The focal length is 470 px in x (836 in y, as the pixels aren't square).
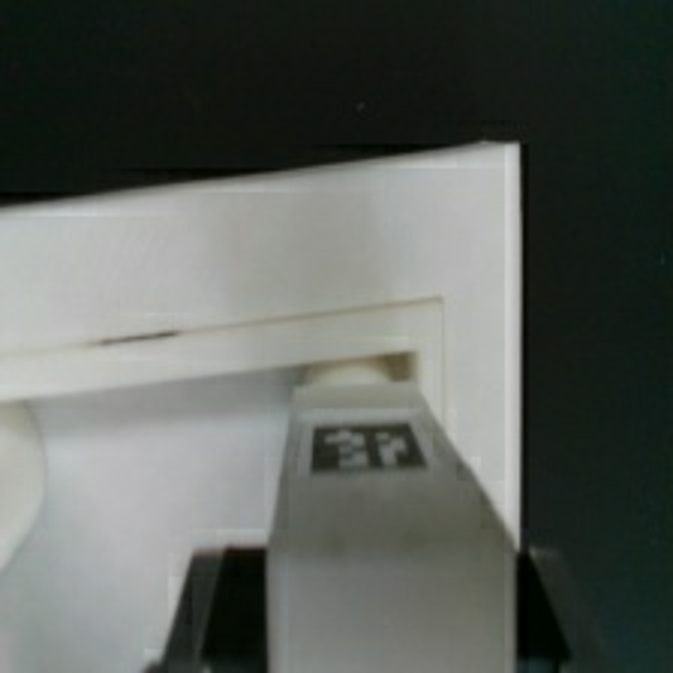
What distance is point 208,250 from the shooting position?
124mm

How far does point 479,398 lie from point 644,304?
0.229ft

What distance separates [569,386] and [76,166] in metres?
0.163

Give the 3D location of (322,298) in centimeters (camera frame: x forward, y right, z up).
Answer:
(12.6, -0.5, 0.5)

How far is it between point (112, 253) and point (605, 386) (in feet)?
0.506

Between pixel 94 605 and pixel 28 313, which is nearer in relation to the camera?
pixel 28 313

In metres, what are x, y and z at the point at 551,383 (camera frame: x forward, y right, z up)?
(0.160, 0.070, -0.010)

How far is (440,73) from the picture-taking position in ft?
0.479

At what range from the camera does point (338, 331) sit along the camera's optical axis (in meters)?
0.127

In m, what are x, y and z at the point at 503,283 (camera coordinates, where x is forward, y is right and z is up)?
(0.126, 0.043, 0.007)

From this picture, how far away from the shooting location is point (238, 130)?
0.146m

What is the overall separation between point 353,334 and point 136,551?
9.0 cm

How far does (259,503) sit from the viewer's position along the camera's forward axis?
0.160m

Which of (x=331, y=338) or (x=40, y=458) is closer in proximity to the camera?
(x=331, y=338)

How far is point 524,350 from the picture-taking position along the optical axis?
15.8cm

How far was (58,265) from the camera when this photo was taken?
12.4cm

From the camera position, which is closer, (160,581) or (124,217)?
(124,217)

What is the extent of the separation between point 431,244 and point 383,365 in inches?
0.93

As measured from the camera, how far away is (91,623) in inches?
6.45

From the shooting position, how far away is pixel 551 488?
0.540 ft

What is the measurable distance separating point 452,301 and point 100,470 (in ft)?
0.384
